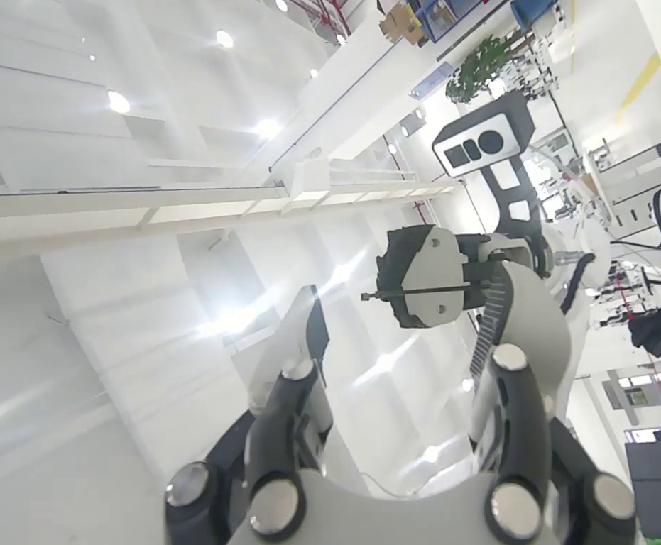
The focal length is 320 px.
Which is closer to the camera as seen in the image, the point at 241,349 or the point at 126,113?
the point at 126,113

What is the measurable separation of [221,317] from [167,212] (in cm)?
162.8

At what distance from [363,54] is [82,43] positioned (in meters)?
3.393

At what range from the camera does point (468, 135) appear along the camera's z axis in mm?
217

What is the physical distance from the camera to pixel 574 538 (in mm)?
51

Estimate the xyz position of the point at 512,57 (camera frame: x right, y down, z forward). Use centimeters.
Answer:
(285.2, -335.2, 453.9)

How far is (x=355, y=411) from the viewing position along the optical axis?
17.184 ft

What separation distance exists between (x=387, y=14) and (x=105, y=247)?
4795 millimetres

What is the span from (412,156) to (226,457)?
788.5 centimetres

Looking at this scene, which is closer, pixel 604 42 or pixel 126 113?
pixel 604 42

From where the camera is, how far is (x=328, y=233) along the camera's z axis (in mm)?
6414

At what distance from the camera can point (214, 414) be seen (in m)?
4.680

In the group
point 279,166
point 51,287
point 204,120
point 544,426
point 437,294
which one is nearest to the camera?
point 544,426

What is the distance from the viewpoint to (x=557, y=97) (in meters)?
4.841

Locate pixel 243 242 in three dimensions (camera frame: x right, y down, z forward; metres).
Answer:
(-1.341, -0.478, 5.637)

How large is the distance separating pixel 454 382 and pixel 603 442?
3.294m

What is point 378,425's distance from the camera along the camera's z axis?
210.28 inches

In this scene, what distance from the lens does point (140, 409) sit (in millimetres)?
4396

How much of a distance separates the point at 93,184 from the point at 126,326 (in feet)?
5.548

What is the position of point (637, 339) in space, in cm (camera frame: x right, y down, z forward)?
(192.2, 42.3, 160.5)

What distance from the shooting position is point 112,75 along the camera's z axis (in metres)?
4.553

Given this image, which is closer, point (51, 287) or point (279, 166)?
point (51, 287)

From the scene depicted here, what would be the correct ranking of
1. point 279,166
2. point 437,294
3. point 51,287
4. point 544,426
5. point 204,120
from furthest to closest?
point 279,166
point 204,120
point 51,287
point 437,294
point 544,426
